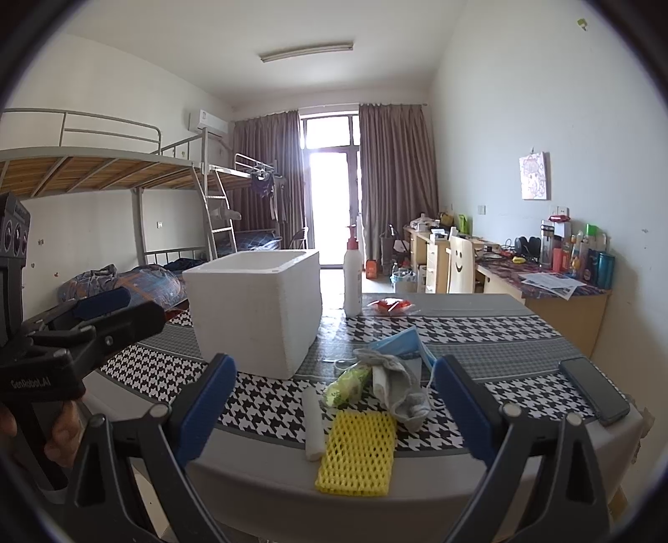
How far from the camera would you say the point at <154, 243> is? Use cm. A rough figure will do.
237 cm
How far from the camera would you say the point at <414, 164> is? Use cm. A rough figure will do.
350 cm
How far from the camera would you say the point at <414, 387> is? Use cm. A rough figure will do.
30 cm
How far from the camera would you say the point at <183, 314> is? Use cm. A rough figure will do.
58 cm
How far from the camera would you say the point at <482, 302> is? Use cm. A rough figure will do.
61 cm
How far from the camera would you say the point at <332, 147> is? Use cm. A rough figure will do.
375 cm
